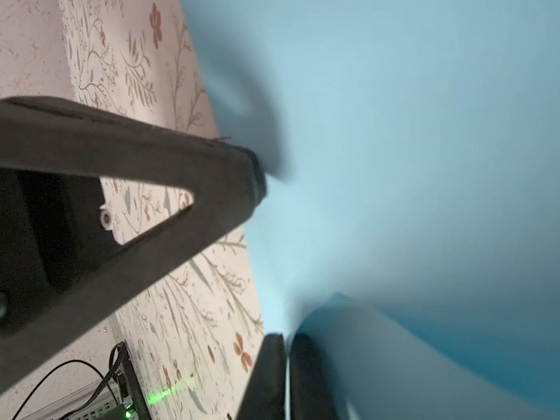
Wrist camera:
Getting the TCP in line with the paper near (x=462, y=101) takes 2.5 centimeters right and 7.3 centimeters up.
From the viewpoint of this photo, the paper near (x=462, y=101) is 4.8 centimeters away.
